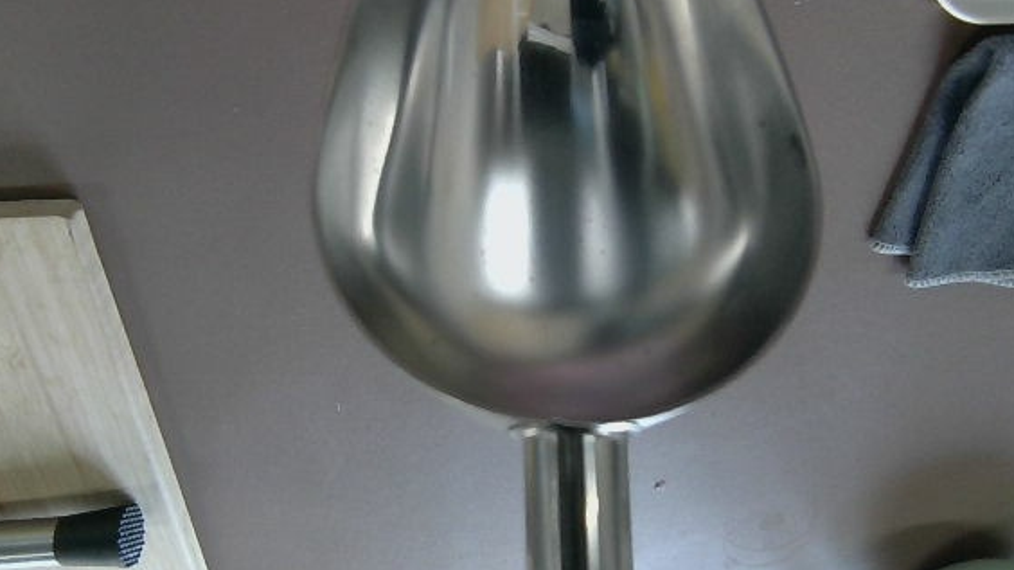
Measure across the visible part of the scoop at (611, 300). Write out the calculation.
Physical span ≈ 7.1 cm
Endpoints: (346, 300), (797, 300)
Span in the image = 797 - 346 = 451 px
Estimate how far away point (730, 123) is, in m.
0.121
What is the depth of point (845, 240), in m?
0.403
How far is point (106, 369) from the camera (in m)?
0.386
